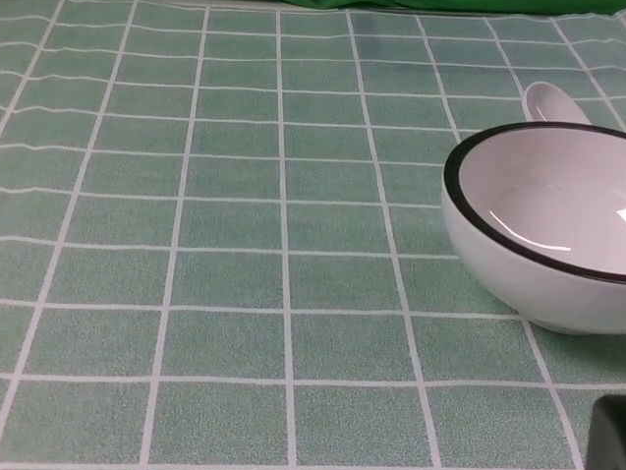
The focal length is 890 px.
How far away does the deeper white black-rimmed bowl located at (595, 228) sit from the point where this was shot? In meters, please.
Approximately 0.371m
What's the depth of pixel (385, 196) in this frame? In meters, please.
Approximately 0.424m
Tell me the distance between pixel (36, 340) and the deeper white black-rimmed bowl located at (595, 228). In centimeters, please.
Approximately 22.8cm
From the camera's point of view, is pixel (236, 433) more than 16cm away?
Yes
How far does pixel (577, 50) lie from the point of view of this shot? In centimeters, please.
Approximately 57.4cm
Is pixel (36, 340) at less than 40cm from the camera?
Yes
